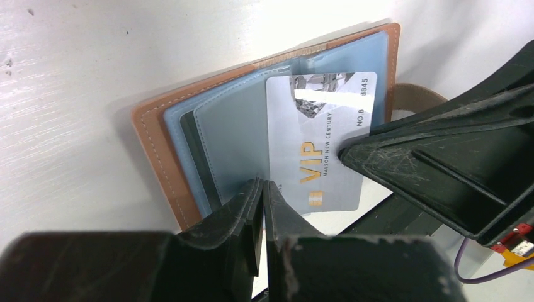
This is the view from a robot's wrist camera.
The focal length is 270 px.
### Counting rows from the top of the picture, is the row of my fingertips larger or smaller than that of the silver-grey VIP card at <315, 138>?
The row number is larger for the fingertips.

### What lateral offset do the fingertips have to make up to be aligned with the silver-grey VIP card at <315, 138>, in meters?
For the silver-grey VIP card at <315, 138>: 0.028m right.

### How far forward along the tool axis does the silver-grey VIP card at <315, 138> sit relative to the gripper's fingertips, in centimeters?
It's 1.7cm.

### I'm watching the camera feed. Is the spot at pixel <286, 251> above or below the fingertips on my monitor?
In the image, the spot at pixel <286, 251> is below the fingertips.

